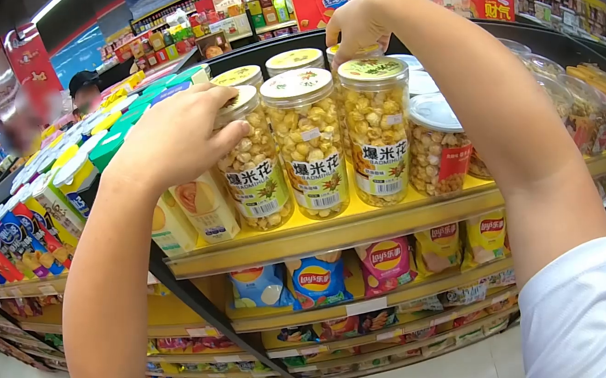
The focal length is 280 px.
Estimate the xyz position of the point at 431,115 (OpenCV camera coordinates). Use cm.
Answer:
(17.6, -10.5, 35.3)

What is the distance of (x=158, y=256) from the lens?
413mm

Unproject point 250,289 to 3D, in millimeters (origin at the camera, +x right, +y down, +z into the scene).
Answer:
(-115, 218, 584)

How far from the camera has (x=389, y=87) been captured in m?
0.31

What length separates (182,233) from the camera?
1.334 ft

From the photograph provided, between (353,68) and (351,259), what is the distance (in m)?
0.46

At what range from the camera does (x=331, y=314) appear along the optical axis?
23.63 inches

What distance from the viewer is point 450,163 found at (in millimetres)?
352

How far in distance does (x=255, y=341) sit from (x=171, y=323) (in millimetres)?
287

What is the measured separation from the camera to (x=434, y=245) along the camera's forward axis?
56.0cm

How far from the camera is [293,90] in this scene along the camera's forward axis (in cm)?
29.8

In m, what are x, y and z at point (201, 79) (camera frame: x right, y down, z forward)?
(-0.167, -0.188, 0.430)

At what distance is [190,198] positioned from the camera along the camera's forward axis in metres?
0.36

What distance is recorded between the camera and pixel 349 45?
0.32 meters
